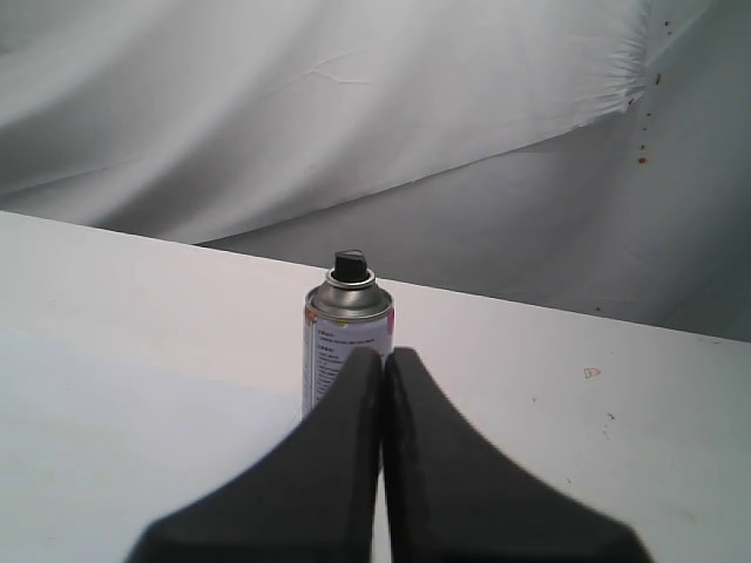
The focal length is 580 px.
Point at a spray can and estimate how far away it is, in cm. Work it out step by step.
Pixel: (343, 340)
Edge pixels: (303, 333), (392, 334)
Span in pixels = √((392 - 303)² + (334 - 333)²) = 89 px
Real span ≈ 5.6 cm
Depth = focal length × real span / span in pixels = 580 × 5.6 / 89 = 36.5 cm
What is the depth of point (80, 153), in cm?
107.2
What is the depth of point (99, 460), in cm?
41.4
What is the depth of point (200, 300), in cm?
66.3
